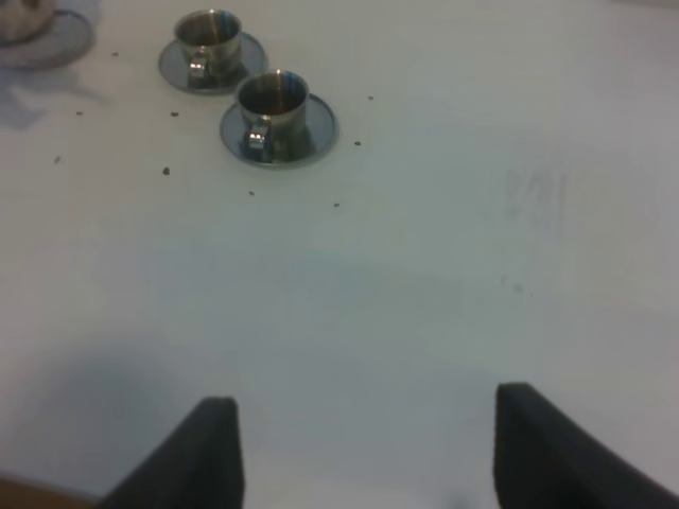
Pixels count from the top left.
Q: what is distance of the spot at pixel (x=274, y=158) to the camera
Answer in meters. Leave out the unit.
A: 0.508
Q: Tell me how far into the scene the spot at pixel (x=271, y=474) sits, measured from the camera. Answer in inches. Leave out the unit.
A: 14.2
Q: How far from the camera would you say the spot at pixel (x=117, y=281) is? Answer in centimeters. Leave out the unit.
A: 44.3
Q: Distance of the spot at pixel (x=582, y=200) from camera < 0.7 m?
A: yes
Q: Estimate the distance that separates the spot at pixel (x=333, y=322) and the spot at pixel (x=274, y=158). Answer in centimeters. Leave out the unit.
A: 15.6
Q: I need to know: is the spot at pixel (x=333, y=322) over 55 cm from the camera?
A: no
